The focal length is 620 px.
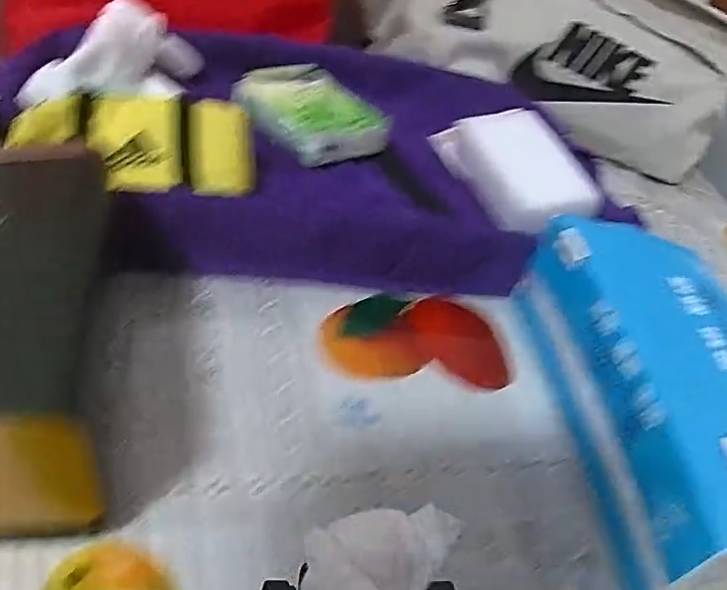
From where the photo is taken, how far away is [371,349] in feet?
0.79

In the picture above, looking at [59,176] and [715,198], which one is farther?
[715,198]

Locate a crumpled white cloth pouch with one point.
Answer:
(382,549)

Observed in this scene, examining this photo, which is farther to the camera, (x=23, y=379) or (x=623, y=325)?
(x=623, y=325)

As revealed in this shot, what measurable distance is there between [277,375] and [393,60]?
277 mm

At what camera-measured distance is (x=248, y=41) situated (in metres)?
0.38

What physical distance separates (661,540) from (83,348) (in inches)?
7.11

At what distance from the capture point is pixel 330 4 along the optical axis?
397 mm

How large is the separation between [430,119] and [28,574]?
1.187ft

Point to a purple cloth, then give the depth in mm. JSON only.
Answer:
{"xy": [347, 219], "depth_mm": 243}

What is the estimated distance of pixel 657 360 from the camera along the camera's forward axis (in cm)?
19.6

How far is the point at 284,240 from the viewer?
244mm

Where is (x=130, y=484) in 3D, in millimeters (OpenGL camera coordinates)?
(-72, -56, -171)

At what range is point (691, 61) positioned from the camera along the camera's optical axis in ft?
1.48

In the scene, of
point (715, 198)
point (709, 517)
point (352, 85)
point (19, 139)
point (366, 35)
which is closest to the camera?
point (709, 517)

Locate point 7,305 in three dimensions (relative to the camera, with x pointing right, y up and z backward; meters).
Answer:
(-0.087, 0.002, -0.133)

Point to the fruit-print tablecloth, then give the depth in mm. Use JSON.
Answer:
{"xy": [265, 401], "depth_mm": 209}

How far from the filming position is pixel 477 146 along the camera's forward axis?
13.05 inches

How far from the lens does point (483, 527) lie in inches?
7.54

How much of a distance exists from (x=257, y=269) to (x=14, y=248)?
114 millimetres
